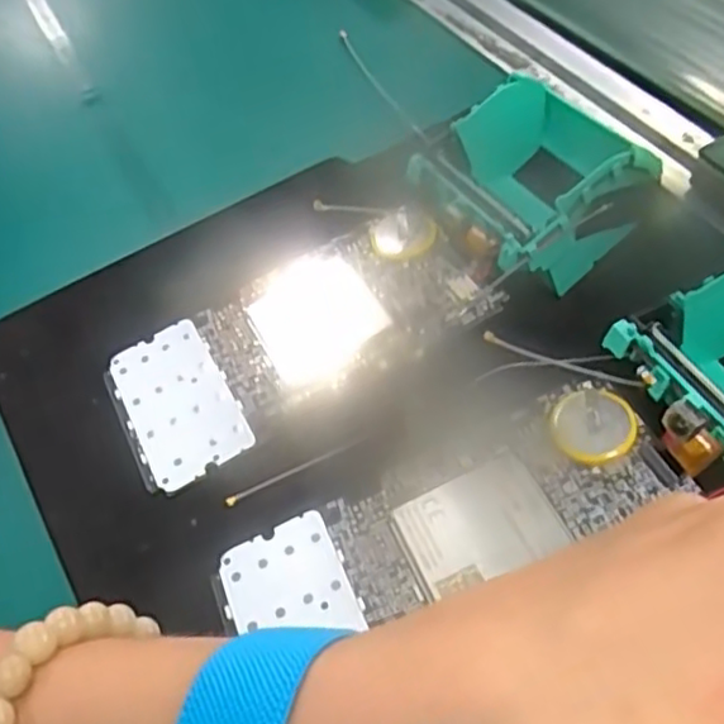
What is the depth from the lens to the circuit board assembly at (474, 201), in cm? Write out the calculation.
Edge pixels: (146, 490), (610, 130)
Physical size across the line of sight ≈ 20.0 cm
Size in pixels = √((610 - 146)² + (490 - 130)²) = 587 px
Focal length ≈ 770 px
Distance from the camera = focal length · physical size / size in pixels = 770 · 20.0 / 587 = 26.2 cm
